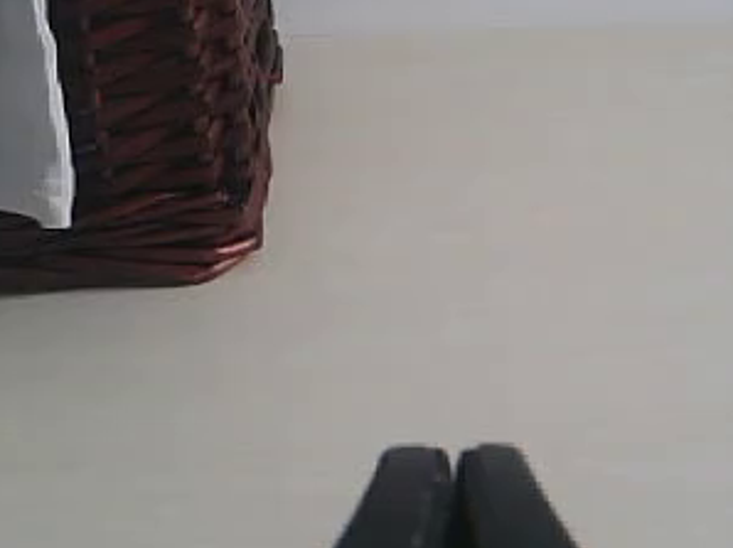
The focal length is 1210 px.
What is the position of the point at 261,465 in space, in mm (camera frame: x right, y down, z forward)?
(-33, 61, 396)

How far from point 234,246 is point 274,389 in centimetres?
7.9

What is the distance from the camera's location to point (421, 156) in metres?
0.56

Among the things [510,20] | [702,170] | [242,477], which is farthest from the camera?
[510,20]

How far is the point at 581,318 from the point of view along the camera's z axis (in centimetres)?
44.8

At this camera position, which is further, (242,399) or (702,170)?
(702,170)

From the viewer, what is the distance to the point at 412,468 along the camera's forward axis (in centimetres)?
11.1

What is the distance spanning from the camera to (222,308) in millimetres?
467

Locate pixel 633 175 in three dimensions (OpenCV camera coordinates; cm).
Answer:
(11.8, -4.3, 52.9)

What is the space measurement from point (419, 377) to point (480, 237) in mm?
91

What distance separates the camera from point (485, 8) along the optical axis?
668 mm

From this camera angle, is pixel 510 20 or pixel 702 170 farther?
pixel 510 20

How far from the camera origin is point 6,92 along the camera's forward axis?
418 mm

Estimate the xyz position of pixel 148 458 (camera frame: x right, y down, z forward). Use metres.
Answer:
(-0.070, 0.059, 0.402)

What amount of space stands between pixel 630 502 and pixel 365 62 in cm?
33.7

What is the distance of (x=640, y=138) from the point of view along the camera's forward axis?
1.823 ft

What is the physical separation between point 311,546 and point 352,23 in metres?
0.38

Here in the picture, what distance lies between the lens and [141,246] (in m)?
0.47

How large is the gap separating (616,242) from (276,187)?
153 millimetres

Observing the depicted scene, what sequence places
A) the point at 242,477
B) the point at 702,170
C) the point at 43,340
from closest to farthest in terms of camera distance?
1. the point at 242,477
2. the point at 43,340
3. the point at 702,170

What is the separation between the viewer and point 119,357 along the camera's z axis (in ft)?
1.47

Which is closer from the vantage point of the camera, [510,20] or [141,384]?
[141,384]

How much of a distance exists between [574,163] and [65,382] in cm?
24.0
